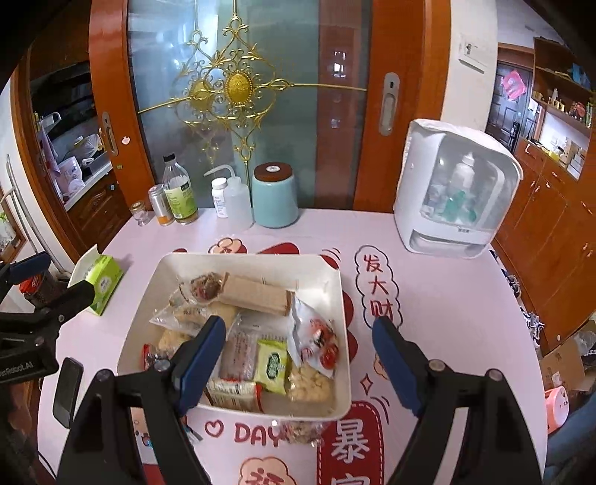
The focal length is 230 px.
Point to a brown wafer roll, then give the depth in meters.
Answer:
(257, 297), 0.370 meters

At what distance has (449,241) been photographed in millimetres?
434

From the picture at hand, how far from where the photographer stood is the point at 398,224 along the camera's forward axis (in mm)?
511

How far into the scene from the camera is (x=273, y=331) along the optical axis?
353 mm

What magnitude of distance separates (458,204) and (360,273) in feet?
0.866

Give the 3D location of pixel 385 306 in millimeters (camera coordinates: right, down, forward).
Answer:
(159, 91, 391)

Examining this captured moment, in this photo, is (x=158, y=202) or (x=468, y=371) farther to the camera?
(x=158, y=202)

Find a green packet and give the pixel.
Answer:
(273, 364)

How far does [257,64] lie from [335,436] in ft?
2.294

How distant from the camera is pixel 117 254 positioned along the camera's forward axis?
0.484 m

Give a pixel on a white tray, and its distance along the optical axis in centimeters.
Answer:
(335,274), 35.8 centimeters

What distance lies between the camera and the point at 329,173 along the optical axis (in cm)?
57.8

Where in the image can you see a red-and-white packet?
(317, 341)

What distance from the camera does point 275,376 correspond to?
25.9 centimetres

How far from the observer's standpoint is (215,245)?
505mm

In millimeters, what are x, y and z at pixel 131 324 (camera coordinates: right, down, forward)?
(-247, 99, 260)

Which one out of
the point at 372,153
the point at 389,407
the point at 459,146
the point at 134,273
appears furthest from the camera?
the point at 372,153

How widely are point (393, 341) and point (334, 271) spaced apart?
0.274 metres

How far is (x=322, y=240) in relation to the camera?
0.516m

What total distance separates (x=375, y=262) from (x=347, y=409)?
1.072ft

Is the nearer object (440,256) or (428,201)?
(428,201)
